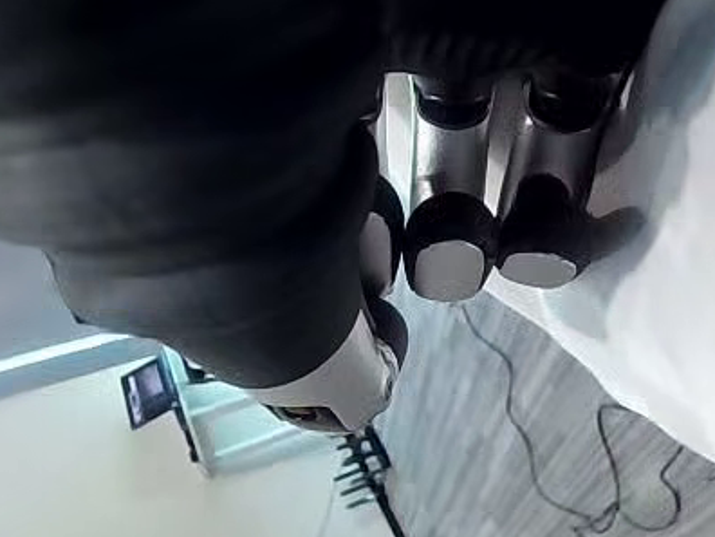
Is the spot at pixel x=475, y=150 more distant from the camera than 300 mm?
no

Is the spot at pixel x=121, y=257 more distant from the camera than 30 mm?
yes

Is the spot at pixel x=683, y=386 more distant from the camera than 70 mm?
yes

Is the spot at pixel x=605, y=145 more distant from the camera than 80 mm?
yes

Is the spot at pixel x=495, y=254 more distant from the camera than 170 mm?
no

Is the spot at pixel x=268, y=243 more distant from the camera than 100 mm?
no

